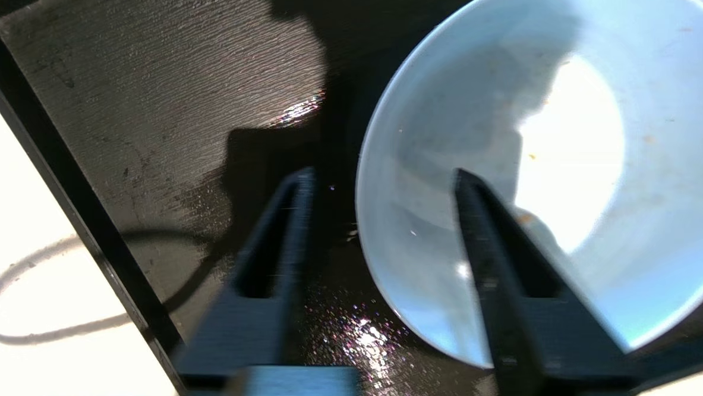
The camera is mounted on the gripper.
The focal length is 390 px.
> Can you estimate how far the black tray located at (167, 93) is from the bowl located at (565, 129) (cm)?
around 13.8cm
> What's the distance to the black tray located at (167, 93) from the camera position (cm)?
around 14.2cm
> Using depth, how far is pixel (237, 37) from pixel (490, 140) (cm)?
around 9.5cm
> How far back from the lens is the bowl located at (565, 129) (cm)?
around 12.0cm
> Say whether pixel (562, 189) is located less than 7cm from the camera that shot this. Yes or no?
no
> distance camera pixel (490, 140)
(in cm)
around 12.3cm
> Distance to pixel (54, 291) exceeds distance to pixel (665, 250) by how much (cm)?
around 5.2cm
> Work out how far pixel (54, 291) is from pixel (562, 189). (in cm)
around 20.4cm
